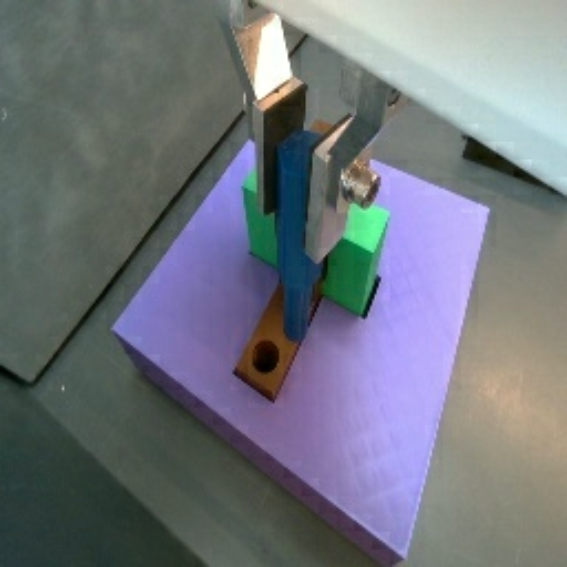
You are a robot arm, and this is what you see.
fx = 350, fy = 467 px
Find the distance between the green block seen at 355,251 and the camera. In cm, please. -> 22.3 centimeters.
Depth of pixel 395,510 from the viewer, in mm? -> 200 millimeters.
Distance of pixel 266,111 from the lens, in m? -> 0.127 meters.
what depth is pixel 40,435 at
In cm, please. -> 24.9 centimeters.
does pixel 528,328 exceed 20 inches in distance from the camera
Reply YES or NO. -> NO.
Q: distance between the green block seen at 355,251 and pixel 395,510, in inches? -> 4.7 inches.
